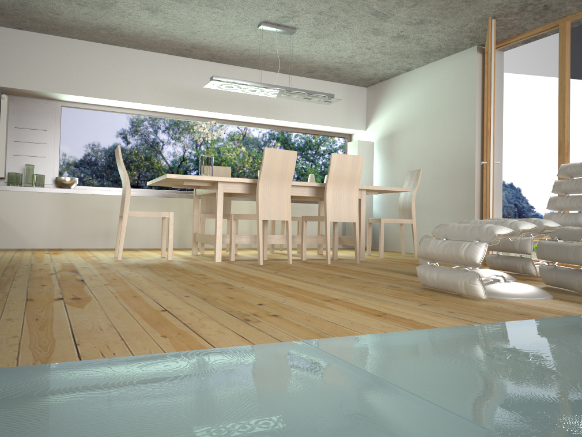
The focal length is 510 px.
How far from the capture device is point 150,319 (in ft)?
6.40

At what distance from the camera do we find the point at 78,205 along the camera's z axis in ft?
19.6

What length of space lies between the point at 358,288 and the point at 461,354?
147 centimetres

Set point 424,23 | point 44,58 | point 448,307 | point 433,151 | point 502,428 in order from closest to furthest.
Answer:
point 502,428 < point 448,307 < point 424,23 < point 44,58 < point 433,151

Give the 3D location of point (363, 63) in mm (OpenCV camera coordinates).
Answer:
(947, -2011, 6580)

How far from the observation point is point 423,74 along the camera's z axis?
6.60 meters

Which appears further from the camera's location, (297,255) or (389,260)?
(297,255)

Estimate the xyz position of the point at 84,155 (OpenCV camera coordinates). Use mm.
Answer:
(-2590, -792, 6383)

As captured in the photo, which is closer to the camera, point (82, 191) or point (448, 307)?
point (448, 307)

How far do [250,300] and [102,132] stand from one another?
15.8ft

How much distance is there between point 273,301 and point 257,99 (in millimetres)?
4939

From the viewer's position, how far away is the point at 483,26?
17.1 feet

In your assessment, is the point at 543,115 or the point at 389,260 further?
the point at 543,115

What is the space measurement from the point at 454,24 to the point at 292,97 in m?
1.83

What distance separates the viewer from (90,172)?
6420 millimetres

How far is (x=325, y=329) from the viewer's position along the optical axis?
185 centimetres

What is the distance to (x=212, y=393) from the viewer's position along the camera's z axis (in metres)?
1.15

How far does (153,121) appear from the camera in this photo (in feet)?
22.2

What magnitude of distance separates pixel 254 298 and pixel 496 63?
4822mm

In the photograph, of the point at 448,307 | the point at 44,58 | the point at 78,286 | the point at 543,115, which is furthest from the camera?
the point at 543,115

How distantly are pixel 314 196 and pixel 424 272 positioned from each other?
2.12 meters

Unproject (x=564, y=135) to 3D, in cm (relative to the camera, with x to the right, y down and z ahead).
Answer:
(266, -81, 495)

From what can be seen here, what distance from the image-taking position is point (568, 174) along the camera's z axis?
4.54m
